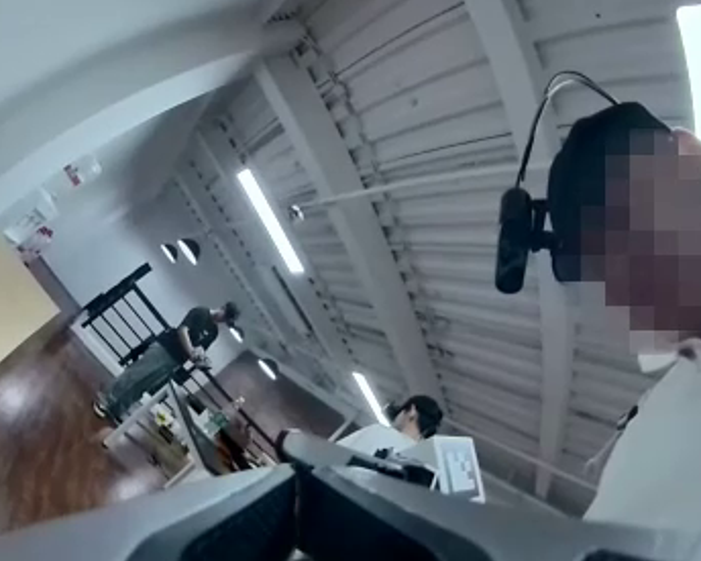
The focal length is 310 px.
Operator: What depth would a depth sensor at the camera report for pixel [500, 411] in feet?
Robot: 9.9 ft
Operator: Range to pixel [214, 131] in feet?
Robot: 10.7 ft
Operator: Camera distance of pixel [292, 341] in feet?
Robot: 14.0 ft
